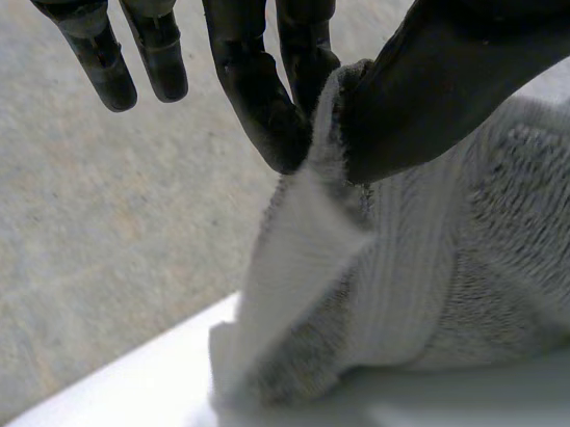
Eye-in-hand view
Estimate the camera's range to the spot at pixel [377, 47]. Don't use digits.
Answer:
Sixty-four centimetres
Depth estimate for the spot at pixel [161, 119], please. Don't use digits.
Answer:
Fifty-five centimetres
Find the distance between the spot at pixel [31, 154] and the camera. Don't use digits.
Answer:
Fifty centimetres
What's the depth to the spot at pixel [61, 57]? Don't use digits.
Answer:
Fifty-one centimetres
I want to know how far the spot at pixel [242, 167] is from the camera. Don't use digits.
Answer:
Fifty-eight centimetres
